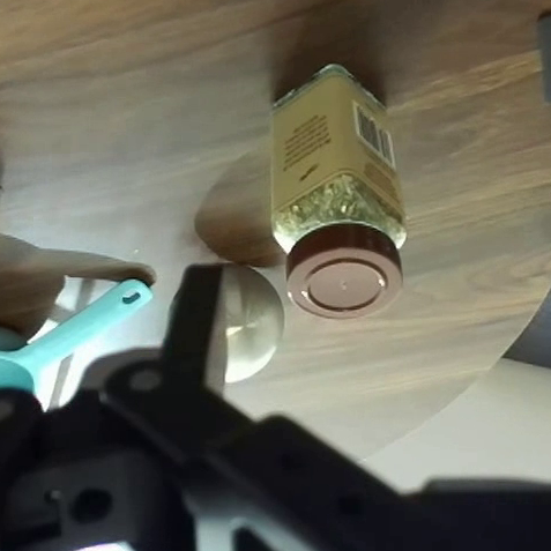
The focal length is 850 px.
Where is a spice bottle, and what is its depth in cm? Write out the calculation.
Location: (335, 183)
Endpoints: (273, 201), (398, 183)
Span in the image = √((398 − 273)² + (201 − 183)²) = 126 px
Physical span ≈ 5.2 cm
Distance = focal length × physical span ÷ span in the image = 850 × 5.2 ÷ 126 = 35.1 cm
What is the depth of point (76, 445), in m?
0.11
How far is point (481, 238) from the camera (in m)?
0.47
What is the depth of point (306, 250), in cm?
31.2
